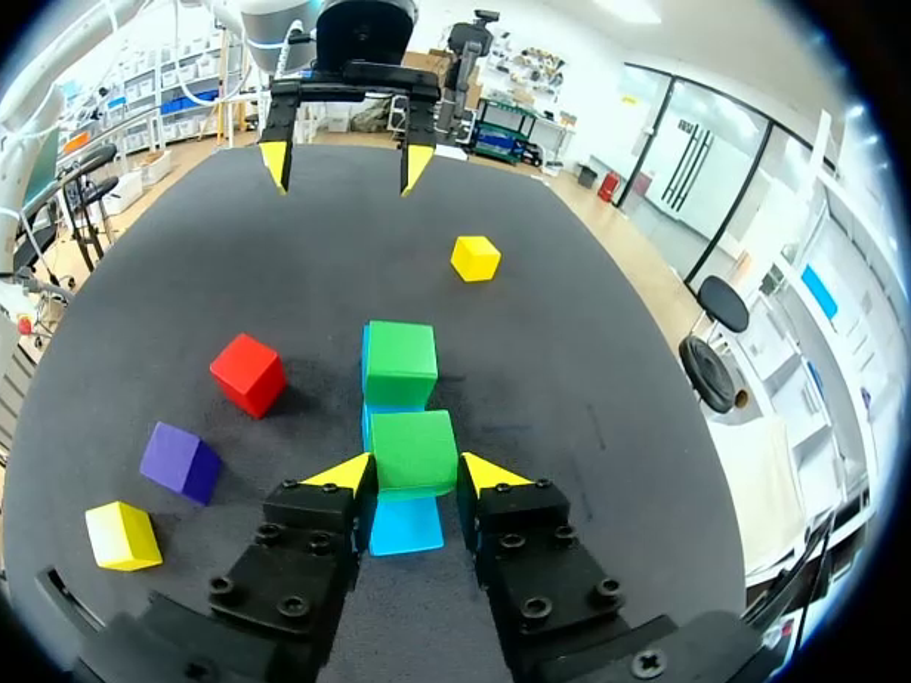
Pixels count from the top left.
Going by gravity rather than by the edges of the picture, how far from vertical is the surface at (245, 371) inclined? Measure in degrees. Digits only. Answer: 89
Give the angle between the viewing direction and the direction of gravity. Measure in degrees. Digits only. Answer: 43
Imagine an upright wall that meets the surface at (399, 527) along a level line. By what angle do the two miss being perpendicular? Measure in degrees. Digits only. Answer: 3
